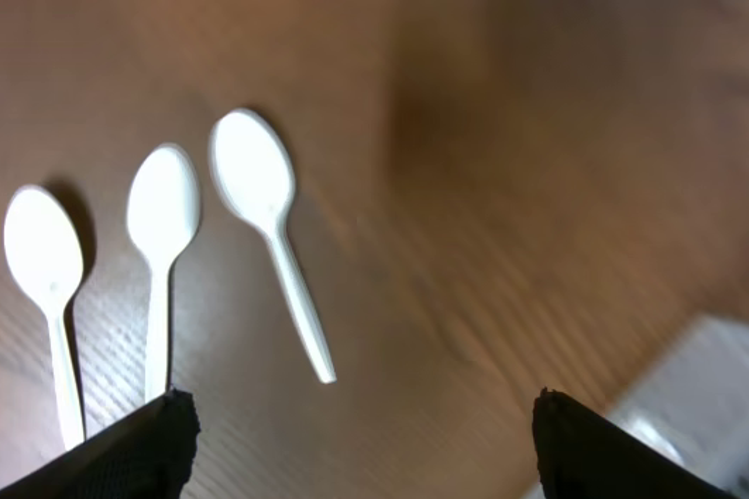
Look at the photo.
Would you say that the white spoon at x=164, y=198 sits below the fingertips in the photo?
No

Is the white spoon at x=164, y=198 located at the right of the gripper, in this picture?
No

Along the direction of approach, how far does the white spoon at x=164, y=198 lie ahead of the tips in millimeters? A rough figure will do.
170

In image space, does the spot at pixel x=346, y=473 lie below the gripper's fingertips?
Yes

